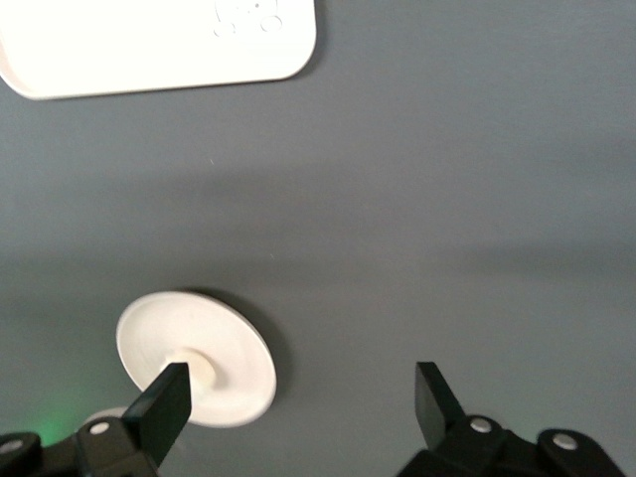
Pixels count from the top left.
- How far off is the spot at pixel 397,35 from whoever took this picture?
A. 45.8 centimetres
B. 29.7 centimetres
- B. 29.7 centimetres
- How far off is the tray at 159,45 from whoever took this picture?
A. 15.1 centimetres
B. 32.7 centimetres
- B. 32.7 centimetres
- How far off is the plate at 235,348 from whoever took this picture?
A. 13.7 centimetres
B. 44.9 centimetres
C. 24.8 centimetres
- B. 44.9 centimetres
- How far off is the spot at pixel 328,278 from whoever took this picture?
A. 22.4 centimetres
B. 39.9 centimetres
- B. 39.9 centimetres
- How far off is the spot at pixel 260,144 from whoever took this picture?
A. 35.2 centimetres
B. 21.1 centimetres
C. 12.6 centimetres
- A. 35.2 centimetres
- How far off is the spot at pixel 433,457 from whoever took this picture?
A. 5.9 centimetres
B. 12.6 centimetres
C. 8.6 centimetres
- C. 8.6 centimetres
